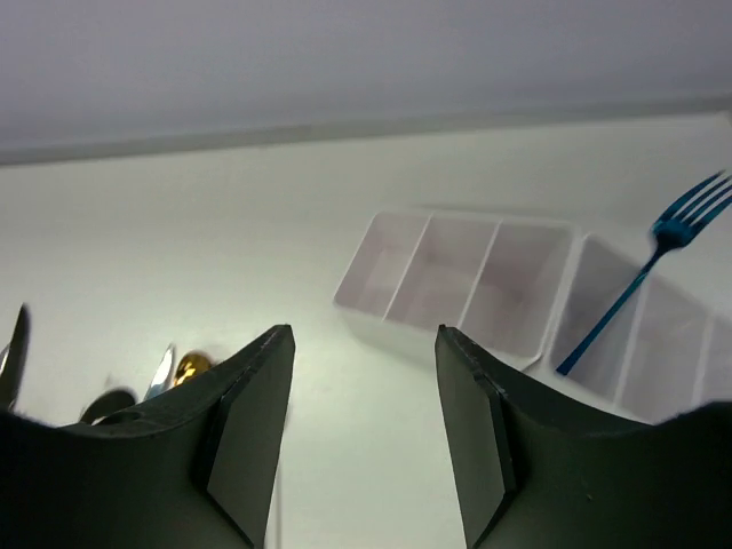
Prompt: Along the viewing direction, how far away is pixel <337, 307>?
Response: About 13.9 in.

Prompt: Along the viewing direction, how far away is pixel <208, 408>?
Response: About 3.1 in.

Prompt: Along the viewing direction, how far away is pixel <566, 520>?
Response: About 2.2 in.

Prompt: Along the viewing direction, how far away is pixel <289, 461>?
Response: About 14.7 in.

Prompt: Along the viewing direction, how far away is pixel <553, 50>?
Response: About 16.5 in.

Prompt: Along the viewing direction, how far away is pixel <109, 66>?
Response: About 16.9 in.

